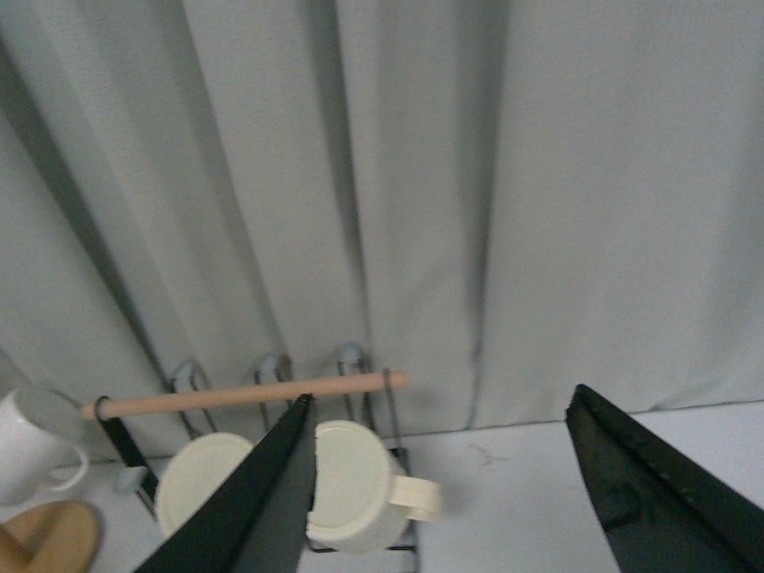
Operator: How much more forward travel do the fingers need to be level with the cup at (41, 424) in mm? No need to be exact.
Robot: 196 millimetres.
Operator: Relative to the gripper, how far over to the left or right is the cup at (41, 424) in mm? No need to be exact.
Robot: Left 281 millimetres.
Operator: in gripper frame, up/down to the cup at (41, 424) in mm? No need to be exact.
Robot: Down 210 millimetres.
